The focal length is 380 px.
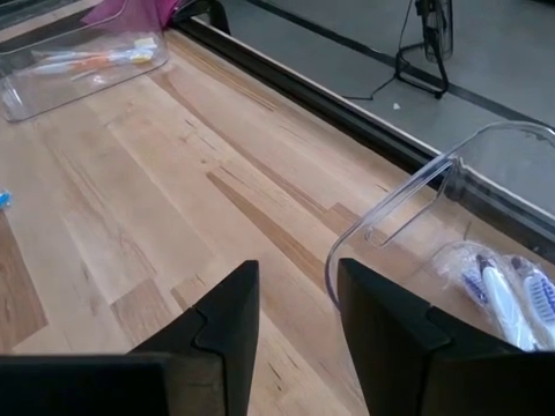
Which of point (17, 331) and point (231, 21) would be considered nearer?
point (17, 331)

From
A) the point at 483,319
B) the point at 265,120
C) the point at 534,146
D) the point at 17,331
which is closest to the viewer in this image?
the point at 534,146

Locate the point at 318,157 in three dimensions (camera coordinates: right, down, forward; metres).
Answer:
(0.041, -0.050, 0.375)

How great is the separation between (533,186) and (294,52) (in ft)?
6.78

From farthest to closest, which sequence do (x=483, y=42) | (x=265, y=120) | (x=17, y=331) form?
(x=483, y=42)
(x=265, y=120)
(x=17, y=331)

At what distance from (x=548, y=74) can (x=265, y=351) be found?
2158 millimetres

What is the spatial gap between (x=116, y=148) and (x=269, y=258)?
0.764 feet

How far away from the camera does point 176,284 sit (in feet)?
0.98

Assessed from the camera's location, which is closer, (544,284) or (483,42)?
(544,284)

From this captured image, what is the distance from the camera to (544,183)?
0.26m

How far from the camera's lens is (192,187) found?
36.5cm

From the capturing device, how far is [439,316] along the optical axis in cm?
7.0

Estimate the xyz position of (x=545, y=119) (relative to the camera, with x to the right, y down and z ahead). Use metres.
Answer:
(1.144, -0.378, 1.614)

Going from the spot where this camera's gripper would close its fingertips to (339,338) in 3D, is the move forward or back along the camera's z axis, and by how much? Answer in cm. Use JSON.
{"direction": "forward", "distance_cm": 15.0}

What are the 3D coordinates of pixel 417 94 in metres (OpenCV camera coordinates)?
(0.668, -0.542, 1.791)

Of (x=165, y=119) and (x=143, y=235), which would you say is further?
(x=165, y=119)

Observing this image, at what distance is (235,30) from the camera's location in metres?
2.38

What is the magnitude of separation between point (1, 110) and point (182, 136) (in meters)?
0.27

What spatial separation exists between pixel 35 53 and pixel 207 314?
1.779ft

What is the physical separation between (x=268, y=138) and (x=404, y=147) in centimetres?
13.7

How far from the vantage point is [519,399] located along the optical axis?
0.134 feet

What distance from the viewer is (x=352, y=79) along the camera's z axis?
1917 millimetres

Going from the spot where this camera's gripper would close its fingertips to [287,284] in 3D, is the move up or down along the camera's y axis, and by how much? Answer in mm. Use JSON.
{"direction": "down", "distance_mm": 41}

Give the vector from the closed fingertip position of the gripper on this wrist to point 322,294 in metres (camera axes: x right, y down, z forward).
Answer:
(0.025, 0.046, 0.172)

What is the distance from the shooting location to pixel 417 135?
5.257 ft

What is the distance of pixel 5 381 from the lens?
0.03 meters

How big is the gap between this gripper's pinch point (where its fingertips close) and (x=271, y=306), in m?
0.18
